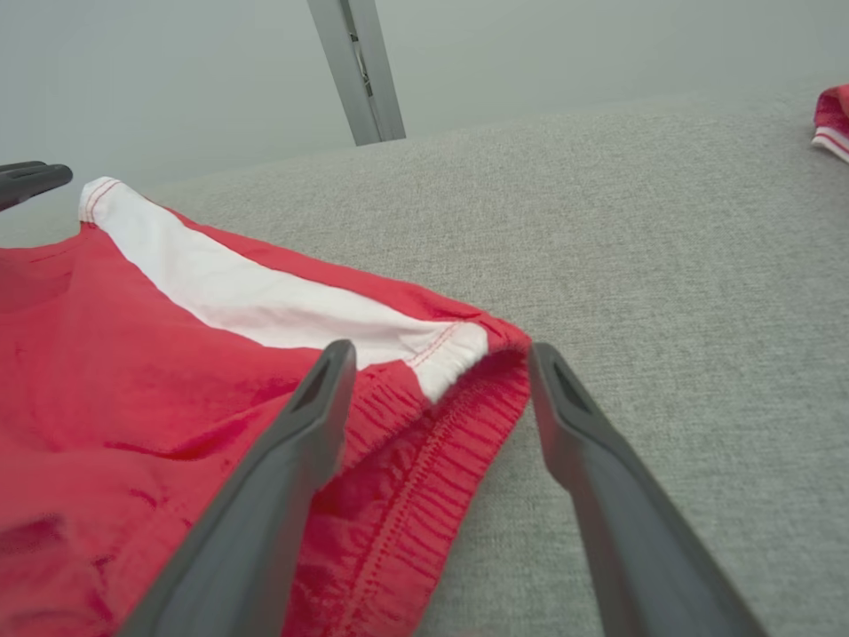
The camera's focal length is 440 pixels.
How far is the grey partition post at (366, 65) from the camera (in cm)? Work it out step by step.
True size ≈ 7.6 cm
Opposite edges: (331, 74), (387, 61)
Size in the image = √((387 − 331)² + (74 − 61)²) = 57 px
Distance from the camera = focal length × true size / size in the image = 440 × 7.6 / 57 = 58.7 cm
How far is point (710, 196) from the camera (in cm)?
19.7
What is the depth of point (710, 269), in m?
0.166
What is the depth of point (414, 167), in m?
0.281
